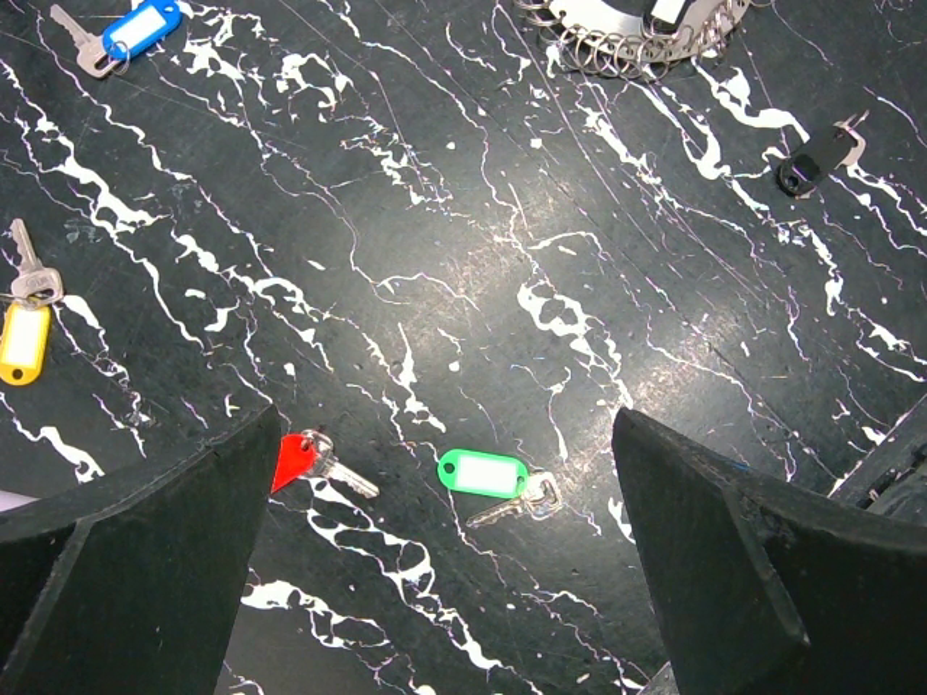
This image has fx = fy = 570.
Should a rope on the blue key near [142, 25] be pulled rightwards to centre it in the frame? yes
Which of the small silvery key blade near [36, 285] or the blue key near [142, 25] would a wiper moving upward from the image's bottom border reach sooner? the small silvery key blade
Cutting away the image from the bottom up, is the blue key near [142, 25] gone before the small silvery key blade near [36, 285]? no
